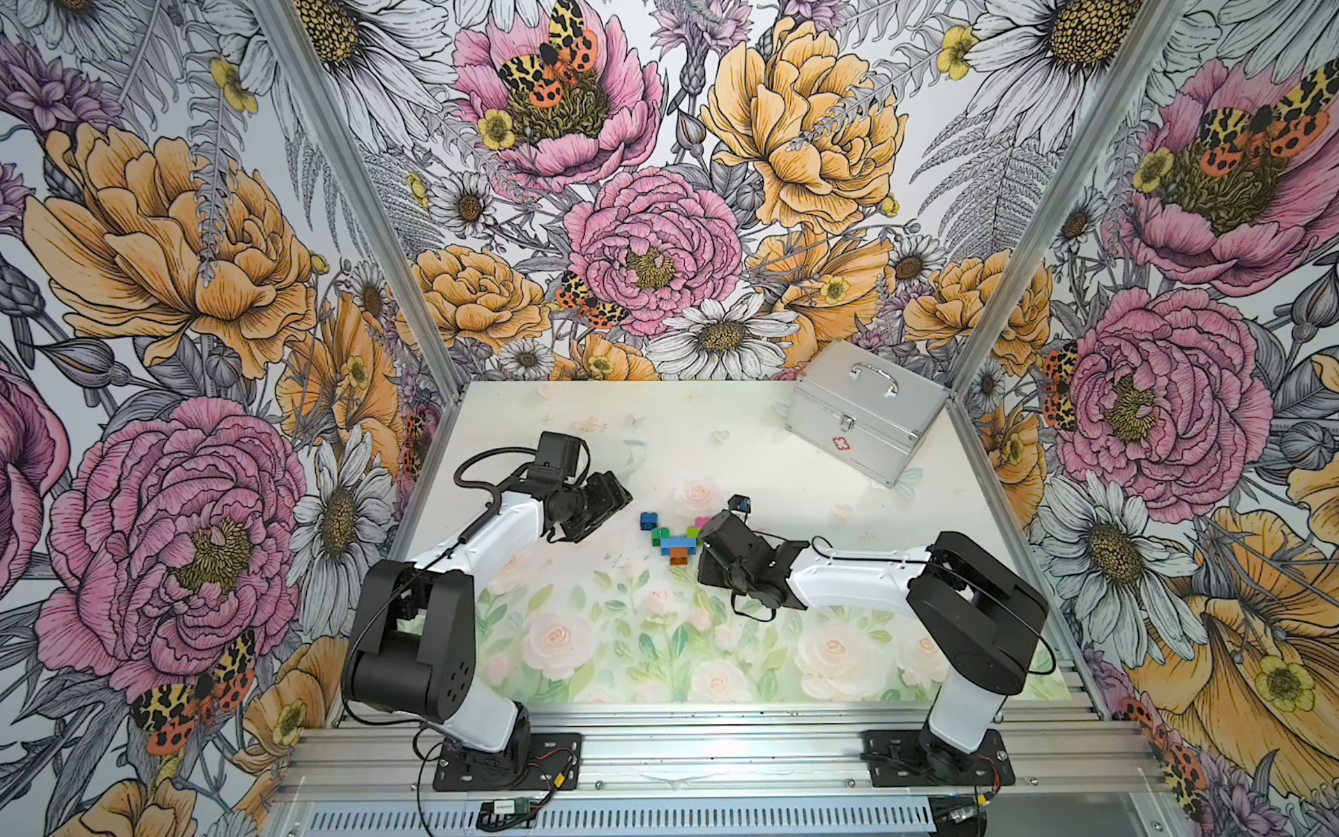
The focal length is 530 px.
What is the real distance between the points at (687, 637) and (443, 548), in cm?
48.0
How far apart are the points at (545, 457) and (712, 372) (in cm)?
61.3
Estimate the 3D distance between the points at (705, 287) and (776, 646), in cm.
68.7
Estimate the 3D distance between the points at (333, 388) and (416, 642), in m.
0.580
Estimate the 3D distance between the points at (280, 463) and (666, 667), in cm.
63.8
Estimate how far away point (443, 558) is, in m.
0.503
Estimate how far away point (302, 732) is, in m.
0.783
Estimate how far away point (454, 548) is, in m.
0.519
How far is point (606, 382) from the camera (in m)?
1.269
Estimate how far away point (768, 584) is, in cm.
67.4
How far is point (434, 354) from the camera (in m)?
1.173
